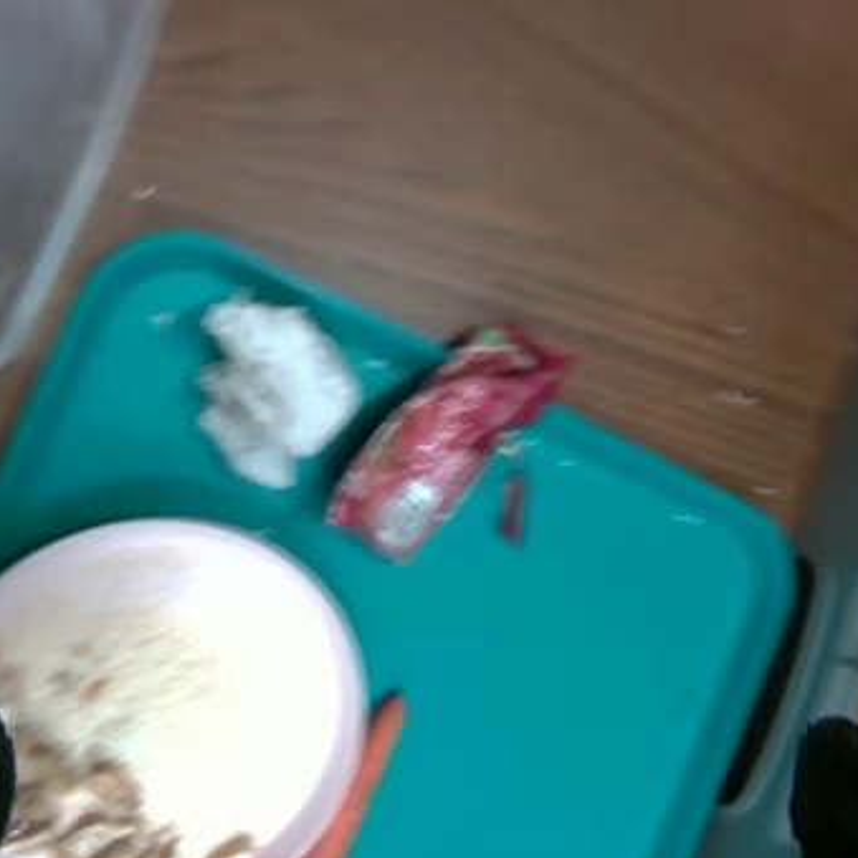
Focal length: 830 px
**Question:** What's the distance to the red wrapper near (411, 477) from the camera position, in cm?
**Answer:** 38.4 centimetres, roughly.

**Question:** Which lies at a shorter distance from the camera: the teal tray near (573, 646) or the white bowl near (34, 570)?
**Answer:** Looks like the white bowl.

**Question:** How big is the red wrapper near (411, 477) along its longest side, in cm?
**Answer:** Probably 11.9 centimetres.

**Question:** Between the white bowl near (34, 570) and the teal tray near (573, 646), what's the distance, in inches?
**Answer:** Approximately 10.7 inches.

